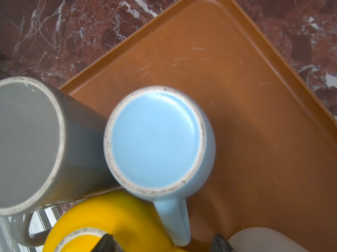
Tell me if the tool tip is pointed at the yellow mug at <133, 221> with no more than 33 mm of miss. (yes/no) Yes
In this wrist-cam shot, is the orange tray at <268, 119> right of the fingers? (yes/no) Yes
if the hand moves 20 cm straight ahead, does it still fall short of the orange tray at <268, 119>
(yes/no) No
